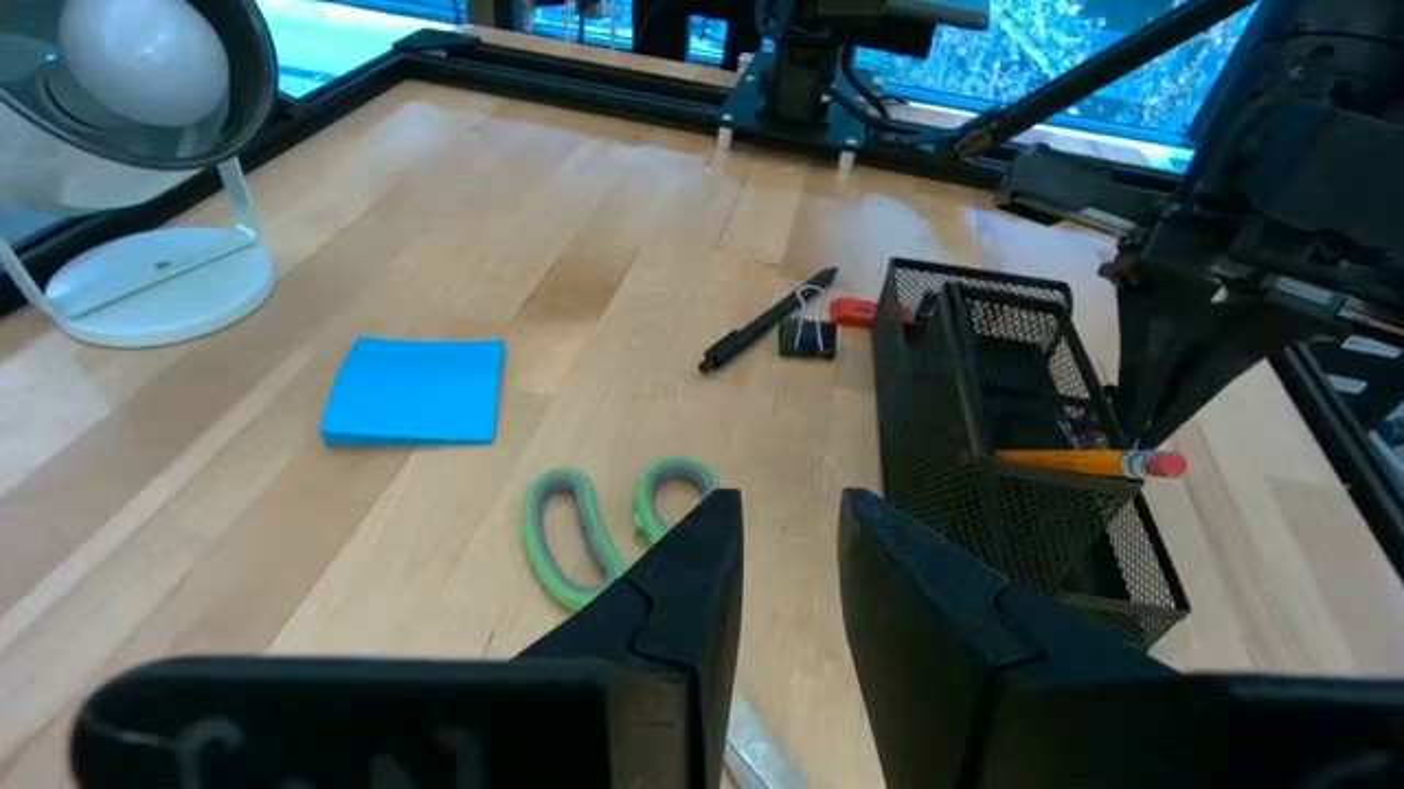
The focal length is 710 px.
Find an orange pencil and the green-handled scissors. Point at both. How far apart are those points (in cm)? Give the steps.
Orange pencil: pixel (1137, 463), depth ~ 23.3 cm
Green-handled scissors: pixel (562, 481), depth ~ 32.1 cm
Difference in the image plane ~ 20.8 cm
Depth difference = 32.1 - 23.3 = 8.8 cm
Total distance = sqrt(difference in the image plane**2 + depth difference**2) = sqrt(20.8**2 + 8.8**2) = 22.6 cm
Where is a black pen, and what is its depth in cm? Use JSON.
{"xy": [733, 342], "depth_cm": 40.4}
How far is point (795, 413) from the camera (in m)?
0.38
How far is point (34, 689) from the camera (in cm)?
23.6
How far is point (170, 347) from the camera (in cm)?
36.2
